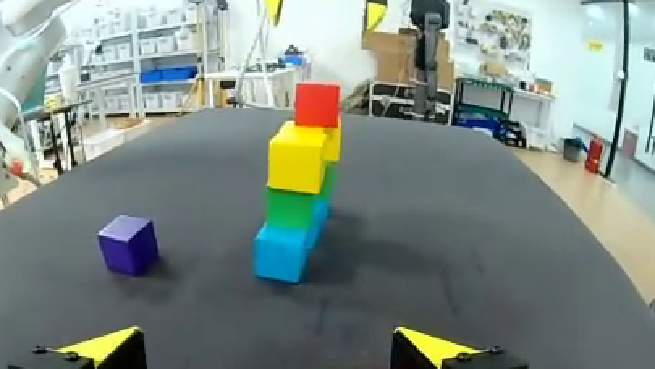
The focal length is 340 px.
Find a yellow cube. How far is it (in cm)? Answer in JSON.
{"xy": [296, 148], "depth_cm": 19.1}
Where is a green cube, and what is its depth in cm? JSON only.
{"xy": [290, 209], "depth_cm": 21.5}
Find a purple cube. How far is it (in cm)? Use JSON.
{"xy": [128, 241], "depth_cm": 20.9}
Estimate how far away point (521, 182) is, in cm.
39.0
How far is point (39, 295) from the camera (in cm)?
19.3
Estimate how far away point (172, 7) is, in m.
3.951
